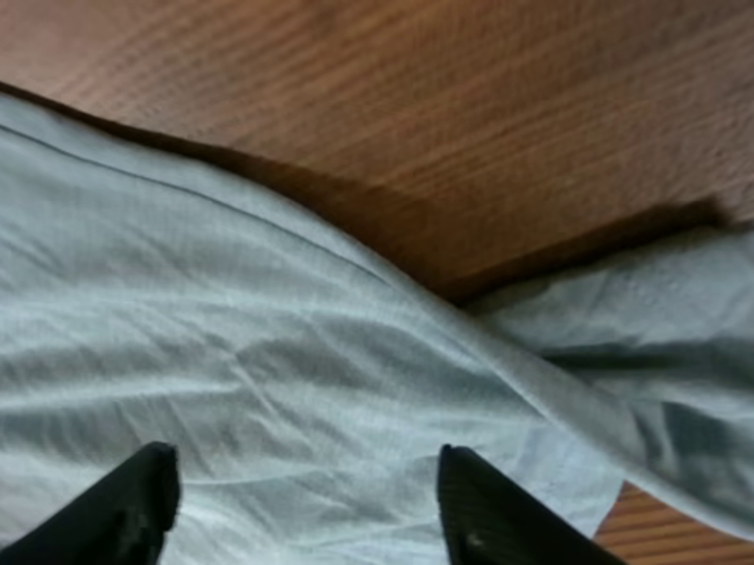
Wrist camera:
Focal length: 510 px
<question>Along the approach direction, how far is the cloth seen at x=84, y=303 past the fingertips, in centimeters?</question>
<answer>about 7.8cm</answer>
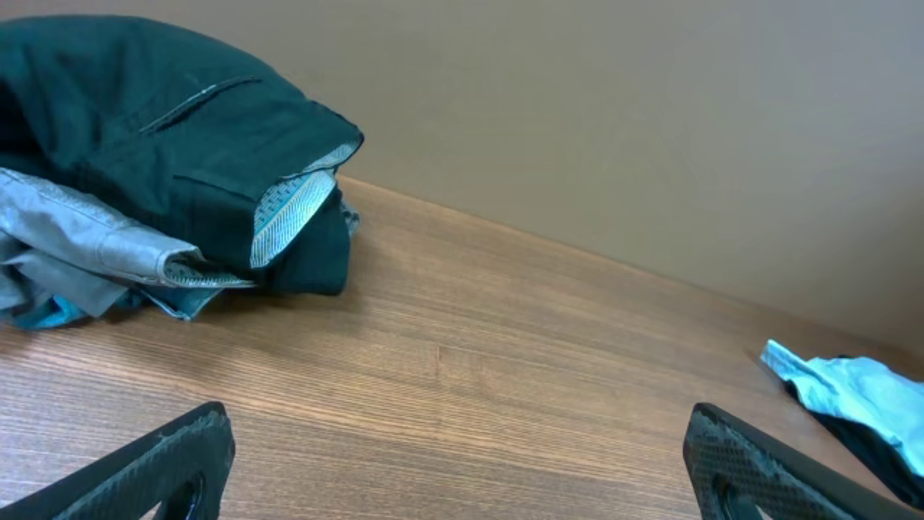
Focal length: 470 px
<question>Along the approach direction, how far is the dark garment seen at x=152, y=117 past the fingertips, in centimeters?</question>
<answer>about 24.3cm</answer>
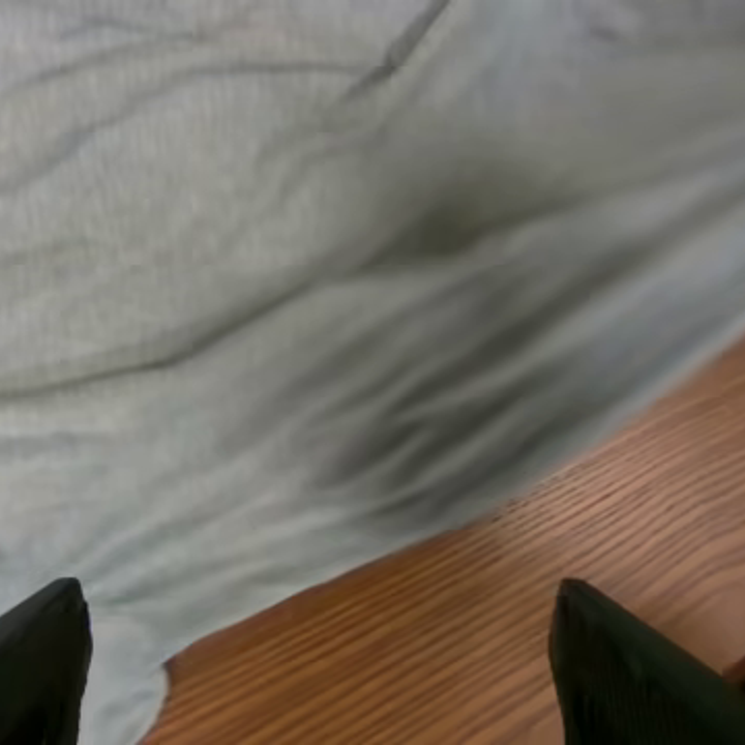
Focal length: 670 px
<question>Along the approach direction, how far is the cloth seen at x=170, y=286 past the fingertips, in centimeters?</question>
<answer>about 17.2cm</answer>
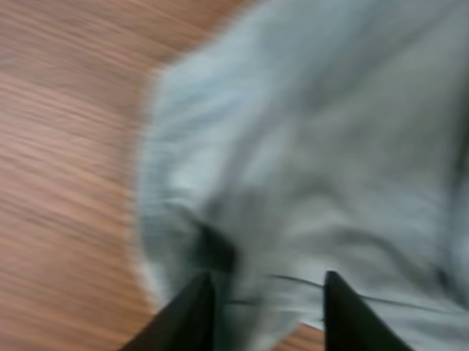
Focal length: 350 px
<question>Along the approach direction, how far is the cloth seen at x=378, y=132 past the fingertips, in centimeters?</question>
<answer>about 4.3cm</answer>
